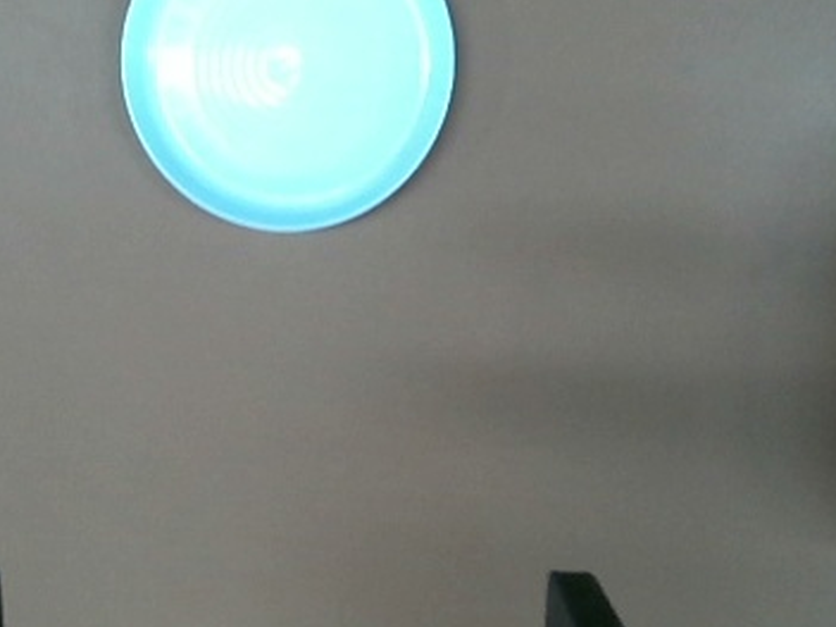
Question: What advance is still needed to bring the fingertips level with the light blue plate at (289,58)?
Answer: 37.3 centimetres

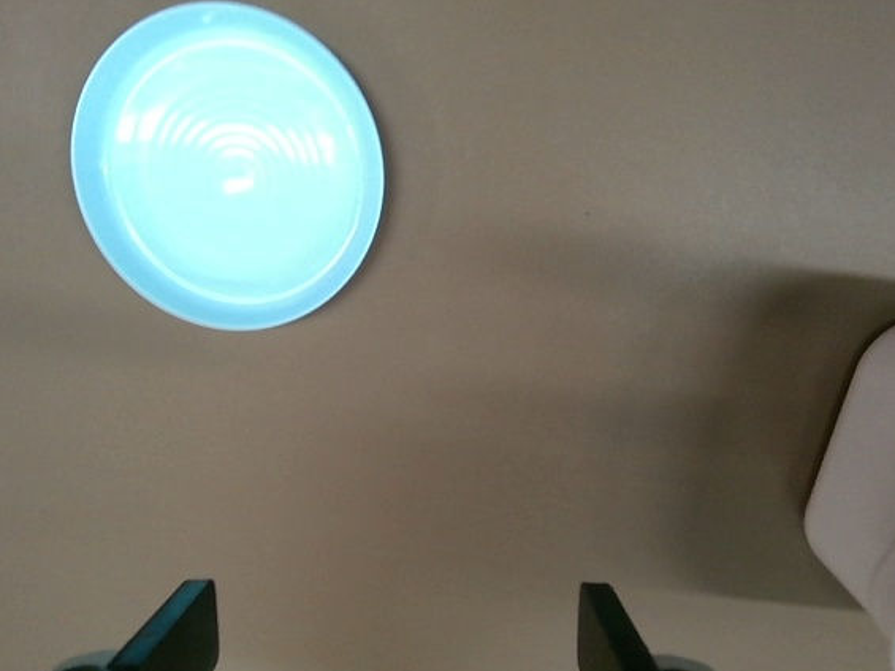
Question: What advance is still needed to bring the fingertips level with the blue plate at (228,163)?
Answer: 22.8 centimetres

